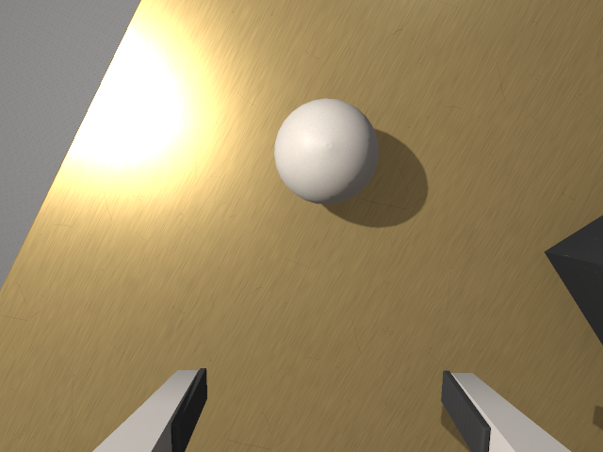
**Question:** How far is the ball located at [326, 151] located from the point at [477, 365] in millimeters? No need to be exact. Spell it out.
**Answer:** one hundred seventy-four millimetres

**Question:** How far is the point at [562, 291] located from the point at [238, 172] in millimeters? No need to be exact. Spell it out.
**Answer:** two hundred nineteen millimetres

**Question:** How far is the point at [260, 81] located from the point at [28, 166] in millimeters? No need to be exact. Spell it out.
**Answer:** one thousand seventy-three millimetres

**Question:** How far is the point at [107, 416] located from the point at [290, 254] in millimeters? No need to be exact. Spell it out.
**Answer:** one hundred sixty-four millimetres

